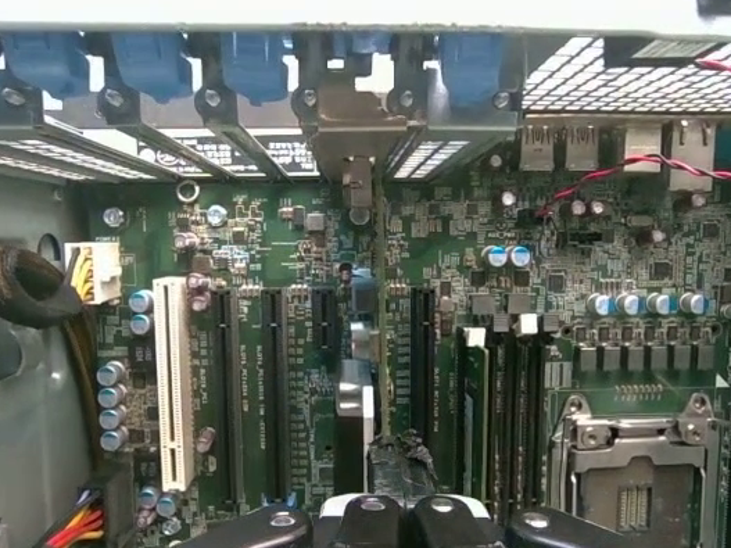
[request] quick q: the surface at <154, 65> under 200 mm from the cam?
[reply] yes
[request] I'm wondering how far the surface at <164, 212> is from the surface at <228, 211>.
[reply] around 26 mm
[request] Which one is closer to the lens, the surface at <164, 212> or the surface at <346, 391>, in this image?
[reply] the surface at <346, 391>
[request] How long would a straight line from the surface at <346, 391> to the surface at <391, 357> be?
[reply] around 68 mm
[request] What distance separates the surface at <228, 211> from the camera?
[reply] around 226 mm
